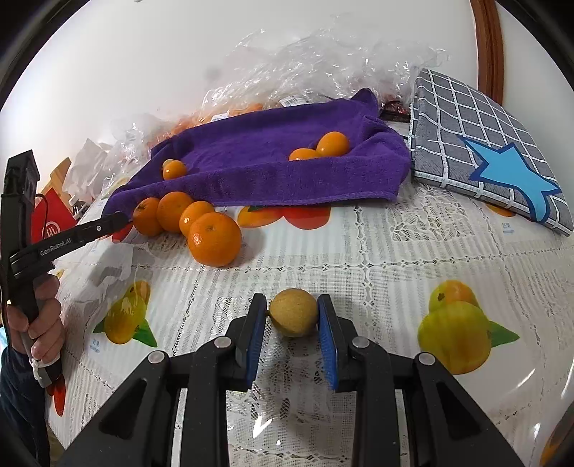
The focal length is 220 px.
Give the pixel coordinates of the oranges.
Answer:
(191, 218)

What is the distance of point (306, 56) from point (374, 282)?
43.2 centimetres

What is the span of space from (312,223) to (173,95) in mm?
563

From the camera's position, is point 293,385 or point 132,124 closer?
point 293,385

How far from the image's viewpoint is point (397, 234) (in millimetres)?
153

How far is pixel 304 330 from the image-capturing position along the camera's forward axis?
0.344ft

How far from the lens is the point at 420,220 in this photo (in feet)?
0.508

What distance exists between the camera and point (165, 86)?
0.407m

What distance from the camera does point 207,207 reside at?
7.01 inches

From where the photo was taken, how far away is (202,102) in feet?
1.448

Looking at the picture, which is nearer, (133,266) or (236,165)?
(133,266)

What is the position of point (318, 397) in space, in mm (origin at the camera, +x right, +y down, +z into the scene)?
(13, 77, 91)

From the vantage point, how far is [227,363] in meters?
0.070

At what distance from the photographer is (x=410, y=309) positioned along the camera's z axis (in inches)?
4.49

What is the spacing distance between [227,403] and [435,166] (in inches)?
9.62

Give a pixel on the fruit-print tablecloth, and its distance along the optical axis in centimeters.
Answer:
(359, 259), 14.5 centimeters

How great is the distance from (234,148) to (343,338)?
1.013 feet

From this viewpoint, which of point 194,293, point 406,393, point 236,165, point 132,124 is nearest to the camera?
point 406,393

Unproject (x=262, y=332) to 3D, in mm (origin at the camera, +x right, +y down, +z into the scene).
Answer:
(-14, 41, 97)

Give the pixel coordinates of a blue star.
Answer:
[484,151]
